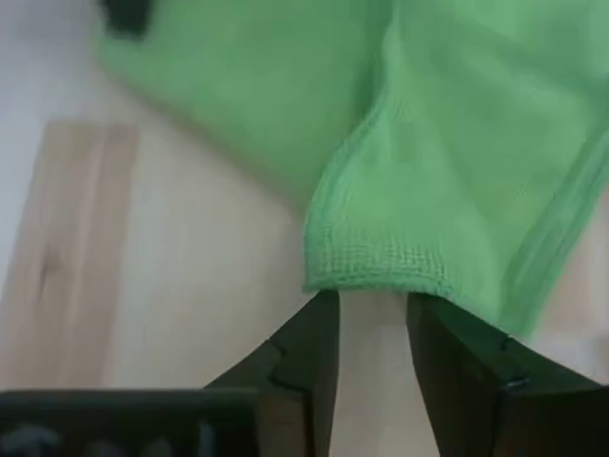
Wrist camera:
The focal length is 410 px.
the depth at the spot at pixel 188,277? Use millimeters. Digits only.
148
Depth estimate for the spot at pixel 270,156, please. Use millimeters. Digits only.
161
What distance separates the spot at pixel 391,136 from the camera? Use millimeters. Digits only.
147
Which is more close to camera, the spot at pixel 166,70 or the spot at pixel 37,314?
spot at pixel 37,314
